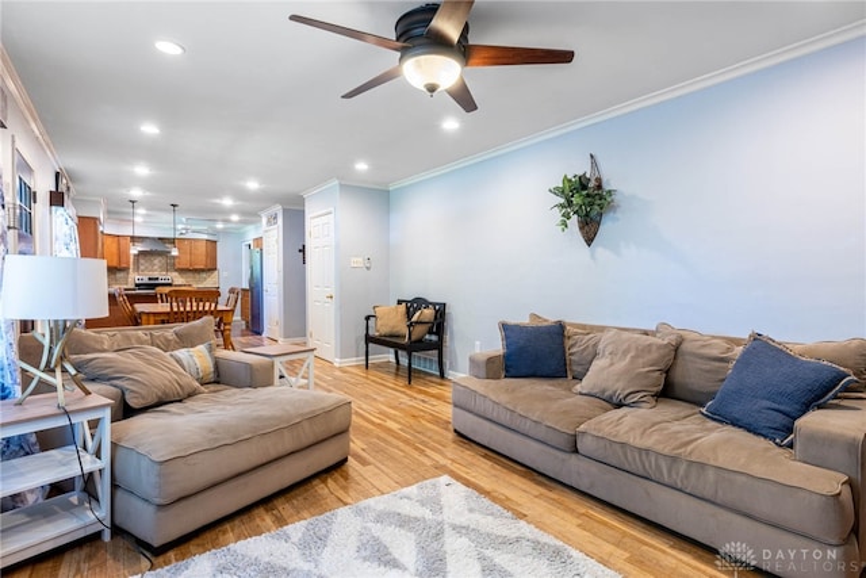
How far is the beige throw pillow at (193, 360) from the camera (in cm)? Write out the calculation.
Edges: (169, 354), (213, 344)
True size ≈ 30.4 cm
Size in the image = sqrt((213 - 169)^2 + (354 - 344)^2) = 45 px
Focal length ≈ 430 px
Depth = focal length * true size / size in the image = 430 * 30.4 / 45 = 290.5 cm
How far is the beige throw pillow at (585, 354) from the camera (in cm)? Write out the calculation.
Edges: (582, 330), (582, 379)
True size ≈ 35.8 cm
Size in the image = 379 - 330 = 49 px
Depth = focal length * true size / size in the image = 430 * 35.8 / 49 = 314.2 cm
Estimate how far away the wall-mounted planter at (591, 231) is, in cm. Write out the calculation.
Edges: (589, 217), (589, 247)
True size ≈ 24.3 cm
Size in the image = 247 - 217 = 30 px
Depth = focal length * true size / size in the image = 430 * 24.3 / 30 = 348.3 cm
